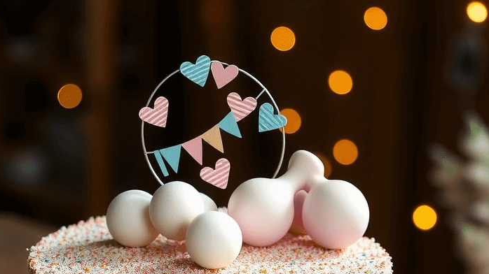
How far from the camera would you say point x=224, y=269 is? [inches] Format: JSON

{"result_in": 30.3}

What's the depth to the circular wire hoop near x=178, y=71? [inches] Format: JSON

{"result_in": 31.4}

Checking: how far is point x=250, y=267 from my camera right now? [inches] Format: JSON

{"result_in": 30.5}

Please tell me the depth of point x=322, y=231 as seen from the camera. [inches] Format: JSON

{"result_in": 30.9}

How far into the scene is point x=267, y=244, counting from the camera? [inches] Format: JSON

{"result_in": 31.7}

